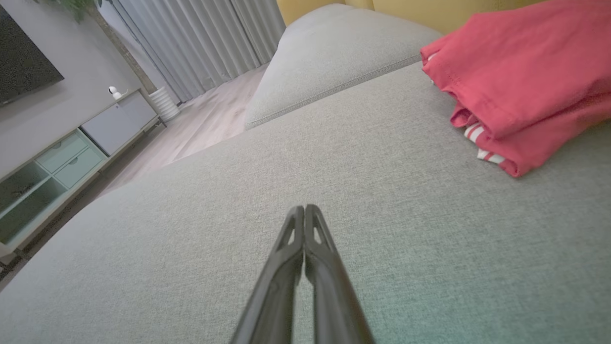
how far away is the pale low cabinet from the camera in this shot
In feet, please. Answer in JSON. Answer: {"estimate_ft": 5.7}
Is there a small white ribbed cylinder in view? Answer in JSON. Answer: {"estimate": true}
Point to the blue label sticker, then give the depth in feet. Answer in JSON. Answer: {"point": null, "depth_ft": null}
